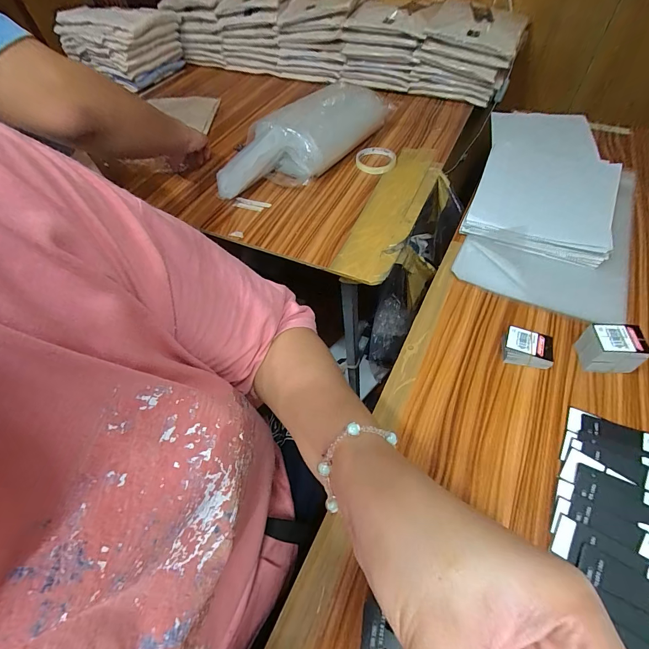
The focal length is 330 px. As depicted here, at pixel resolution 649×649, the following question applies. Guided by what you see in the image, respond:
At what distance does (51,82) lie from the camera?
366mm

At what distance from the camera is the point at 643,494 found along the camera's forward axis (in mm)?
321

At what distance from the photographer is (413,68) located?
2.842 ft

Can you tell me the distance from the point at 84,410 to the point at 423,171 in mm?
704

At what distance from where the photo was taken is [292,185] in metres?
0.676

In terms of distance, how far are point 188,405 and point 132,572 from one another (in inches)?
3.47

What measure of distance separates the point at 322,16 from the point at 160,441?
1.092m

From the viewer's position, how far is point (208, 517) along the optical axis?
0.762 ft

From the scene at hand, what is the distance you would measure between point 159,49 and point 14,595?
1282mm

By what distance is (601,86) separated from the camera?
94.5 centimetres

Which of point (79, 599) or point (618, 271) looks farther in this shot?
point (618, 271)

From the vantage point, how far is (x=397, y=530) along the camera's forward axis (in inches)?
4.79

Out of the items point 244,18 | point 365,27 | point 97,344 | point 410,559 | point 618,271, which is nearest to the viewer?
point 410,559

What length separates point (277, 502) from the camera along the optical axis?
42.8 cm

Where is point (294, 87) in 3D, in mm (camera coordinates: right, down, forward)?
(-91, -746, 1041)

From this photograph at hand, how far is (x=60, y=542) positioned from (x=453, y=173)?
1371 millimetres

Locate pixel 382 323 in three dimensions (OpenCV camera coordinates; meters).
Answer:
(0.123, -0.002, 0.698)

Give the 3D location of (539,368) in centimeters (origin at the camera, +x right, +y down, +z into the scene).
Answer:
(26.9, 5.5, 41.2)

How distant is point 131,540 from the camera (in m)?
0.178

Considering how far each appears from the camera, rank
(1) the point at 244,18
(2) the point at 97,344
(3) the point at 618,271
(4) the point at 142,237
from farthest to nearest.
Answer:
(1) the point at 244,18, (3) the point at 618,271, (4) the point at 142,237, (2) the point at 97,344

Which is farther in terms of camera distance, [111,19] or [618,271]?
[111,19]

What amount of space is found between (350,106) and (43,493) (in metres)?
0.834

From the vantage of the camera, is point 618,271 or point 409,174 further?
point 409,174
